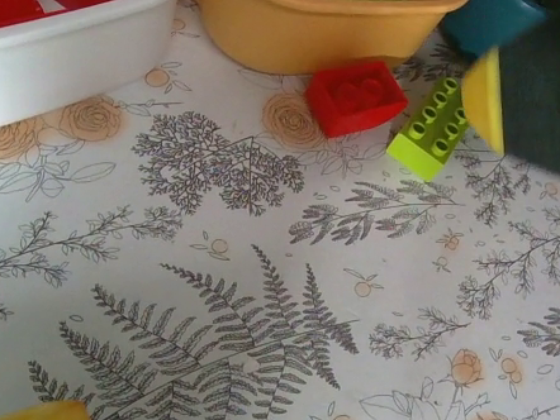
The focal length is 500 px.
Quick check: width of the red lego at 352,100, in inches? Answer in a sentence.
From the image, the width of the red lego at 352,100 is estimated at 1.4 in.
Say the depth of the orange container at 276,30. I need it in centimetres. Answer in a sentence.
From the lens, the orange container at 276,30 is about 24.9 cm away.
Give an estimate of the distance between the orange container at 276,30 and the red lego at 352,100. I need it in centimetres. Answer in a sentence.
The straight-line distance between the orange container at 276,30 and the red lego at 352,100 is 5.4 cm.
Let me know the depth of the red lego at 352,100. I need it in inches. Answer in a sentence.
Along the camera's viewing axis, the red lego at 352,100 is 10.7 in out.
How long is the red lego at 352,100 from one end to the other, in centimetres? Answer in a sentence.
Lengthwise, the red lego at 352,100 comes in at around 5.2 cm.
